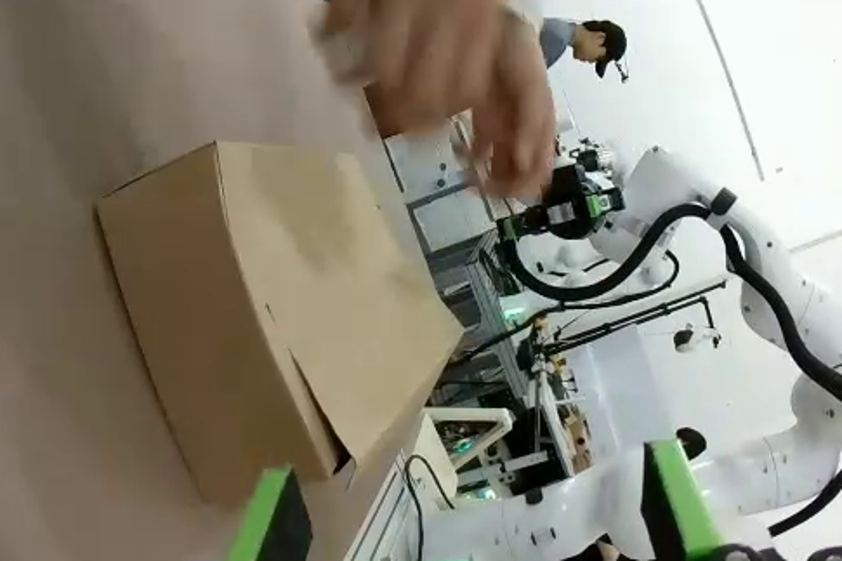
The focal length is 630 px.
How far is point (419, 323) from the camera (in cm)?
52.8
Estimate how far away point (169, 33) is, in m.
0.43
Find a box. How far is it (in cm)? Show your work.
Position in the image: (283, 325)
Endpoints: (222, 142), (348, 462)
Size in the image = √((348 - 222)² + (462 - 142)²) = 344 px
Real size ≈ 18.2 cm
Distance = focal length · real size / size in the image = 630 · 18.2 / 344 = 33.3 cm
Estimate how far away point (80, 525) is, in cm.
22.8
